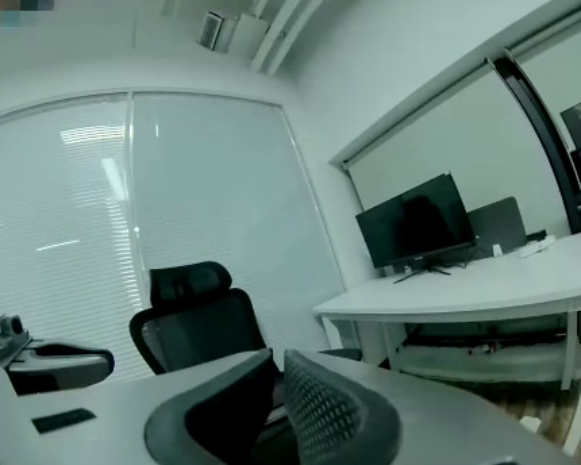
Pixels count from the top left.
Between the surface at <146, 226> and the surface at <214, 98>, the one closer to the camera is the surface at <146, 226>.
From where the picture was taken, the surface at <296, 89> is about 6.9 ft away.
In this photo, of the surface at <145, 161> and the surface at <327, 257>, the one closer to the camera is the surface at <145, 161>.
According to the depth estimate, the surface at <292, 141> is 5.8 ft from the camera.
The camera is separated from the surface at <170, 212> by 3.4 ft.
